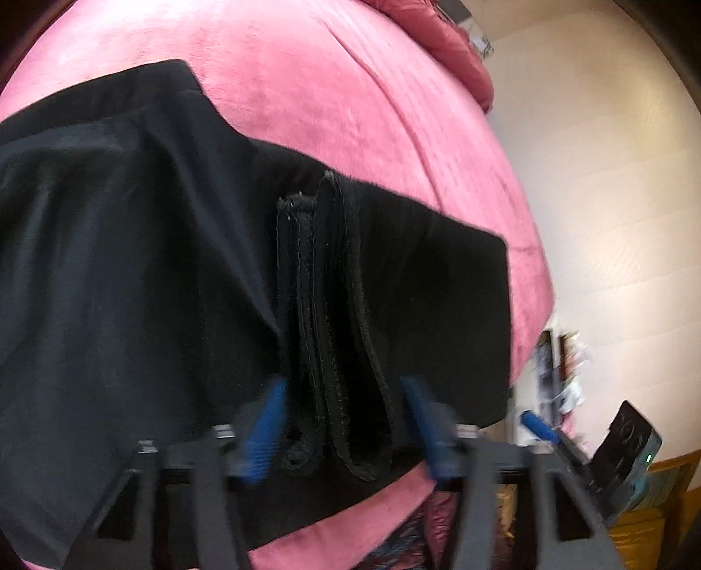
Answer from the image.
need distance the spot at <565, 373> to the pink bed cover at <350, 96>
Answer:
around 181.4cm
From this vantage point, how far off is the surface at <546, 240>?
Answer:
around 140.2cm
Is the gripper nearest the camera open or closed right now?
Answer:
It is open.
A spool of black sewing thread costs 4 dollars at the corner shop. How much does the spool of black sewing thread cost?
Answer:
The spool of black sewing thread costs 4 dollars.
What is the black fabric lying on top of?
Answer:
A pink padded surface
How much distance separates the camera from the pink bed cover at <350, 96>?
Answer:
around 22.4cm
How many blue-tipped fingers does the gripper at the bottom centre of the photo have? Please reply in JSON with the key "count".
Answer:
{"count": 2}
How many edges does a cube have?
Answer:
A cube has 12 edges.
